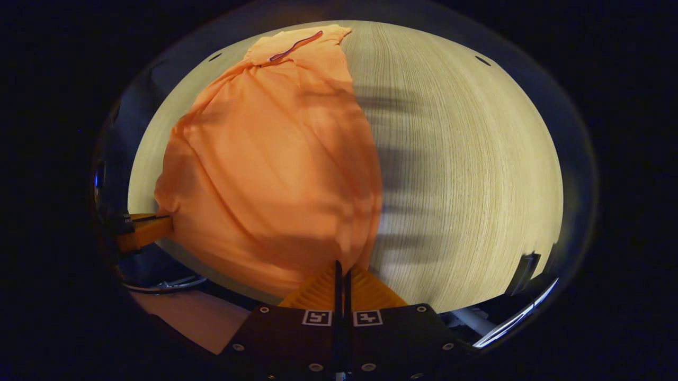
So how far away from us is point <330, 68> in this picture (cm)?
approx. 16.6 cm
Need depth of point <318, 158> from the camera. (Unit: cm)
approx. 15.2 cm
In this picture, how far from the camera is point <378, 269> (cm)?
approx. 14.2 cm
